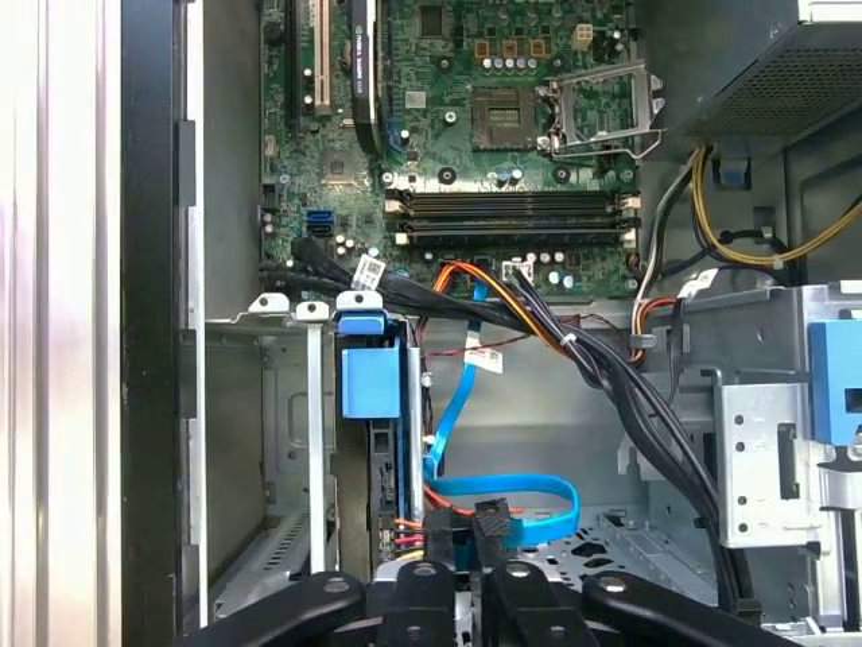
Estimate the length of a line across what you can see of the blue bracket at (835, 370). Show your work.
Physical size ~ 4.5 cm
Edges: (835, 320), (835, 445)
Apparent size = 445 - 320 = 125 px
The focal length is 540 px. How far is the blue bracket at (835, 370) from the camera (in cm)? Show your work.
Depth = focal length * physical size / apparent size = 540 * 4.5 / 125 = 19.4 cm
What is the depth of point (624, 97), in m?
0.35
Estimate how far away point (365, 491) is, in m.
0.21
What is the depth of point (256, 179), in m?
0.33
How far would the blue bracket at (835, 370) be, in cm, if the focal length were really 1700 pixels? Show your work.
Depth = focal length * physical size / apparent size = 1700 * 4.5 / 125 = 61.2 cm
